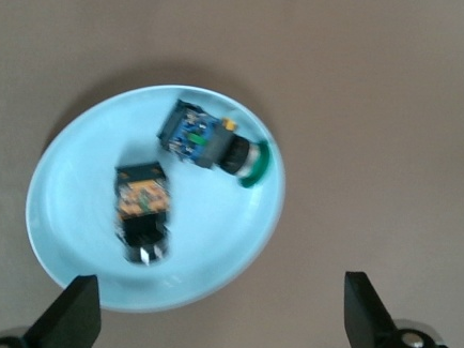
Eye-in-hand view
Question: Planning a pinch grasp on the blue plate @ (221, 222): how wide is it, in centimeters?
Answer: Approximately 18.6 cm.

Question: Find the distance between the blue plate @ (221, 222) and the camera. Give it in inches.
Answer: 13.8 in from the camera.

